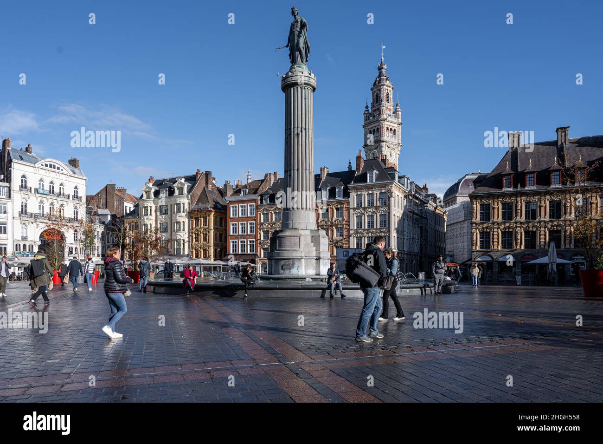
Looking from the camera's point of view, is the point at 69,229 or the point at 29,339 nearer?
the point at 29,339

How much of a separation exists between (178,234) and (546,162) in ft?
166

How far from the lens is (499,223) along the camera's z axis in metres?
52.8

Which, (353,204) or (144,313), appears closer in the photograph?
(144,313)

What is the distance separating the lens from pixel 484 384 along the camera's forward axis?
5.58 meters

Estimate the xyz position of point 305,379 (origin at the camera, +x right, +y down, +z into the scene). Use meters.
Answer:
(0.05, 1.91, 5.75)

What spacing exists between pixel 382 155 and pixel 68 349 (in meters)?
59.4

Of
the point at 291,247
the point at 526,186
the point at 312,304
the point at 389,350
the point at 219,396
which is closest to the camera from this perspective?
the point at 219,396

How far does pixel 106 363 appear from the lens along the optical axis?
6.70 m

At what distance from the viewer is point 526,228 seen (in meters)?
51.5

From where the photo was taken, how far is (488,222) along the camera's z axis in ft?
176

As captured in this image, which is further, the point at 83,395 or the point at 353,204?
the point at 353,204

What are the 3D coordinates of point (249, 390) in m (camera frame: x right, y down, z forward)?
(-0.58, 1.88, 5.31)

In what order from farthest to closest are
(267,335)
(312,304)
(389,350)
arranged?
(312,304)
(267,335)
(389,350)

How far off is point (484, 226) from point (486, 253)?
10.0 feet

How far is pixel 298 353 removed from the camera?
732cm

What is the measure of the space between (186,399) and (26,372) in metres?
2.64

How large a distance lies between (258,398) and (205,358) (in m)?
2.23

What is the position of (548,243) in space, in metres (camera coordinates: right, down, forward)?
(26.14, 2.23, 50.22)

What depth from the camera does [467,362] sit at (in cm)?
680

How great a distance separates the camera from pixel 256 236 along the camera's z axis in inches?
2665

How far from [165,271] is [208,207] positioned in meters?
39.0

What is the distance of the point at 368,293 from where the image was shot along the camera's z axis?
825cm
